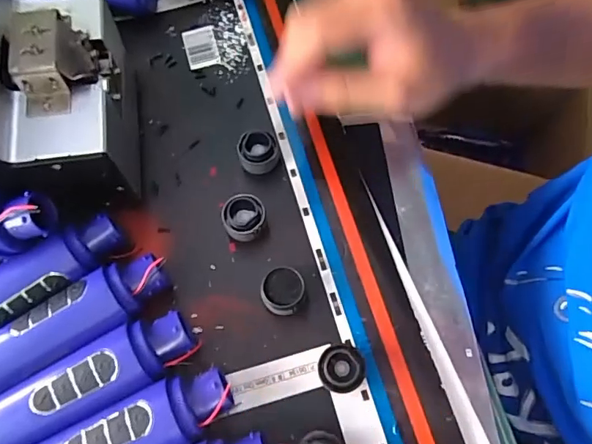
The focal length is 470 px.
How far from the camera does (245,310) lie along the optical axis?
32.3 cm

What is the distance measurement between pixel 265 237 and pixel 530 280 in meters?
0.22

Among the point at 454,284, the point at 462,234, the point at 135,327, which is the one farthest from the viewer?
the point at 462,234

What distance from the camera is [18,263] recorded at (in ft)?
0.98

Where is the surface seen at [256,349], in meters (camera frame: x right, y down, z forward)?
(-0.026, 0.085, 0.312)

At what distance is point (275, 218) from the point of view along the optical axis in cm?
34.8

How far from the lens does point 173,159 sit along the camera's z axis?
14.12 inches

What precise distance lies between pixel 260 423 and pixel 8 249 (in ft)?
0.61

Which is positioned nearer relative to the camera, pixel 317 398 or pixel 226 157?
pixel 317 398

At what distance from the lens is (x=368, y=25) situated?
267 mm

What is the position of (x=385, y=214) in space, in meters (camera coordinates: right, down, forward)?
(0.065, -0.006, 0.344)

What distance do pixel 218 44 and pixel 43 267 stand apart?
0.732 feet

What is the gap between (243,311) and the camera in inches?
12.71

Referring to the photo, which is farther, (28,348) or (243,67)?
(243,67)

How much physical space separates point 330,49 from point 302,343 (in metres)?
0.19

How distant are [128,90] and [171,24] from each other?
74 mm

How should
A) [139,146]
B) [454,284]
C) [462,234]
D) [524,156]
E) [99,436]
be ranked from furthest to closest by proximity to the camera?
[524,156] > [462,234] > [139,146] > [454,284] > [99,436]

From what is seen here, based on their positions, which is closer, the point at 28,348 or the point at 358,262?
the point at 28,348

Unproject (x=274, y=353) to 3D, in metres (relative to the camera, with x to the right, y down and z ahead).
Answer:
(-0.014, 0.087, 0.311)

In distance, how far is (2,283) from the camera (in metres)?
0.29

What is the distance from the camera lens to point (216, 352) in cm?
31.2

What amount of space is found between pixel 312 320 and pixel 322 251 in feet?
0.16

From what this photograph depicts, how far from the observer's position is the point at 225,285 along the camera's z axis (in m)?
0.33
